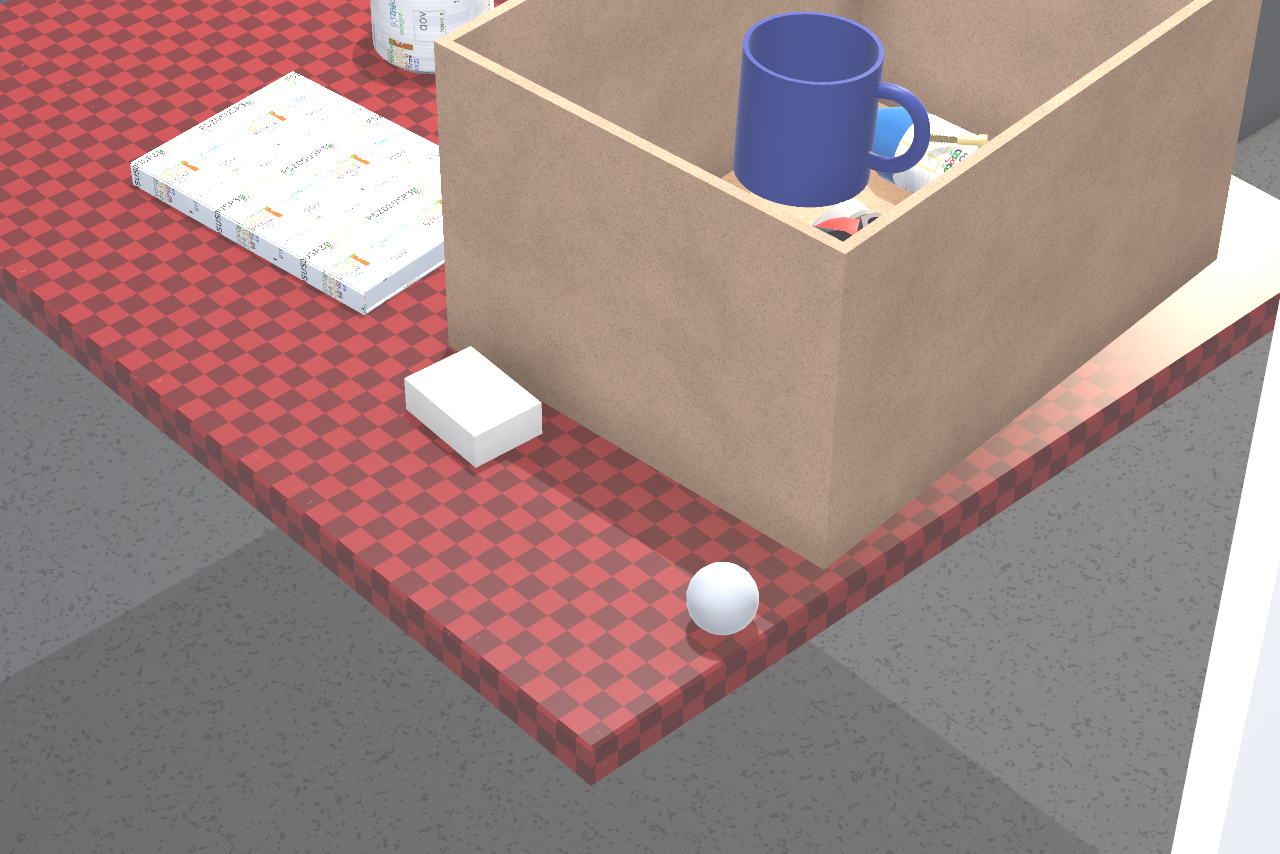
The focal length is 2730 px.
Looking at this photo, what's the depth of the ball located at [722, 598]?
1.47 metres

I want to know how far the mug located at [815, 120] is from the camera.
1.60 metres

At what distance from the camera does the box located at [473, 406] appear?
1.61 metres

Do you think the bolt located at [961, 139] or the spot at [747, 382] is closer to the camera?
the spot at [747, 382]

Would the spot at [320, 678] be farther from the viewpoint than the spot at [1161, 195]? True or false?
true

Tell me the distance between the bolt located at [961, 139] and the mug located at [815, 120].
0.19 metres

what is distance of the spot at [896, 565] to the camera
1.56 metres

